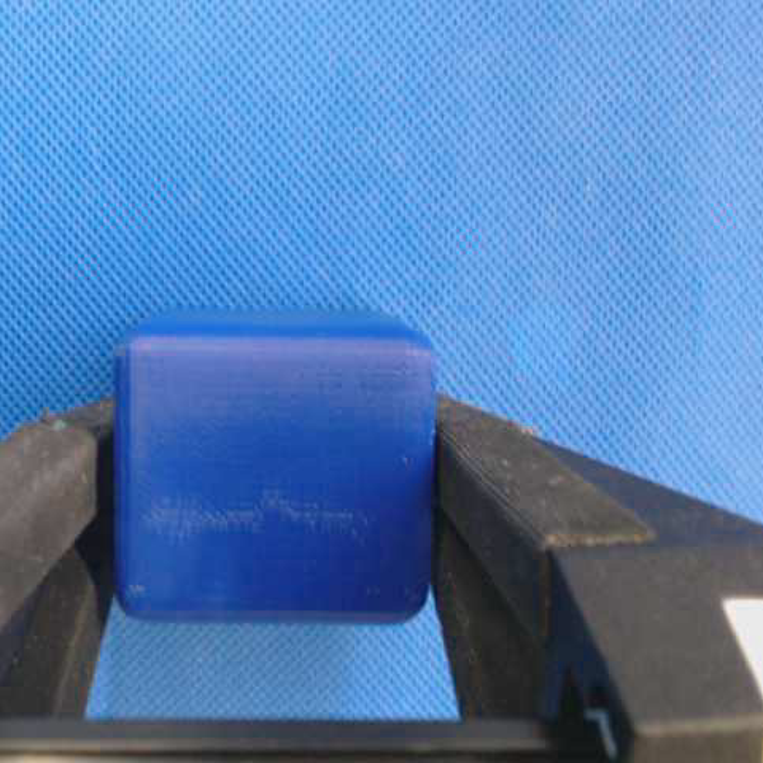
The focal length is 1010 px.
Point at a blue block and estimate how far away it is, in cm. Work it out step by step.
Location: (275, 433)
Edges: (116, 467), (433, 467)
Size in the image = 433 - 116 = 317 px
True size ≈ 4.1 cm
Distance from the camera = focal length · true size / size in the image = 1010 · 4.1 / 317 = 13.1 cm
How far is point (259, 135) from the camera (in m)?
0.164
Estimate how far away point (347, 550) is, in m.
0.131
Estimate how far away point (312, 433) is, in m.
0.129
